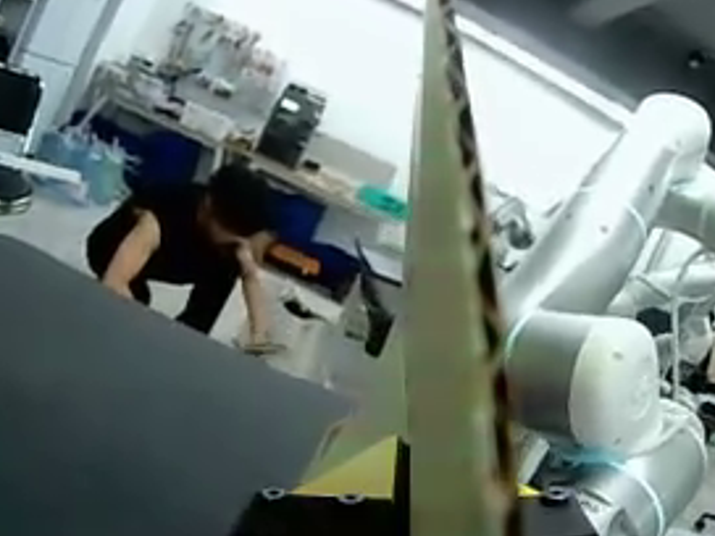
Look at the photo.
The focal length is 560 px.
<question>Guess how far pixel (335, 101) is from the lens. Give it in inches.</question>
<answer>183.3 inches.</answer>
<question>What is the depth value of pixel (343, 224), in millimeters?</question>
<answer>4654 millimeters.</answer>
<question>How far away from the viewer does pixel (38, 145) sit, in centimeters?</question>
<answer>358.7 centimeters.</answer>
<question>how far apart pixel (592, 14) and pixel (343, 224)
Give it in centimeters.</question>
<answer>272.8 centimeters.</answer>
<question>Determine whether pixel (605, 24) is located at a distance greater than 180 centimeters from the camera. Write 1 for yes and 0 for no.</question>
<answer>1</answer>
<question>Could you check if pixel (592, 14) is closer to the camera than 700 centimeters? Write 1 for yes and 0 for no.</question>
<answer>1</answer>
